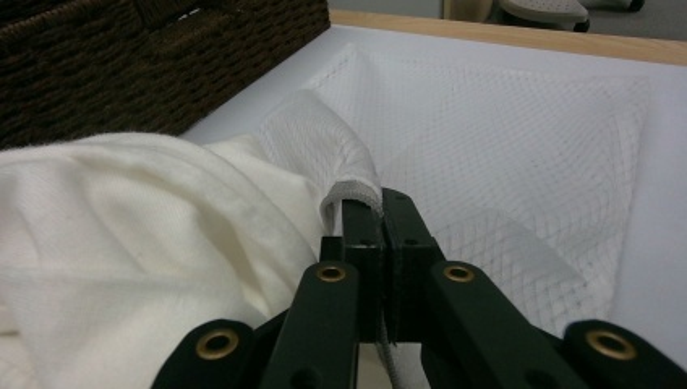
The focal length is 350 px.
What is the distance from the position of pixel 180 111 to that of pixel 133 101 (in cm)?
4.0

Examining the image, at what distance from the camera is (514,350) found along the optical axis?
50mm

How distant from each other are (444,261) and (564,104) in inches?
9.99

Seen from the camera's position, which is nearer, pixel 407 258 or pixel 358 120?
pixel 407 258

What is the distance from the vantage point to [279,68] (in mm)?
377

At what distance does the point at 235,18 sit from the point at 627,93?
327mm

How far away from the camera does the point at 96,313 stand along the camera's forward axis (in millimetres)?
100

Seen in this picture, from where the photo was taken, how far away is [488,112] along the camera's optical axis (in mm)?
273

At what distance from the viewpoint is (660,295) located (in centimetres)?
16.0

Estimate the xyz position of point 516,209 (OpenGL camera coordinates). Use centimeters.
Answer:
(10.1, -0.9, -20.5)

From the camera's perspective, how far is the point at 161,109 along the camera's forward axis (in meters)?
0.292

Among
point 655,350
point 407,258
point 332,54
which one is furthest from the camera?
point 332,54

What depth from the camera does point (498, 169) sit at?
9.05 inches

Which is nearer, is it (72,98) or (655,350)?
(655,350)

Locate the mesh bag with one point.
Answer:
(519, 153)

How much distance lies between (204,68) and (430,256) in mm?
301

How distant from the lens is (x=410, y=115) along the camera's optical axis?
0.934 feet

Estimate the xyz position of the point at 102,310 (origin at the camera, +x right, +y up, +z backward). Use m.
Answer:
(-0.069, -0.033, -0.100)
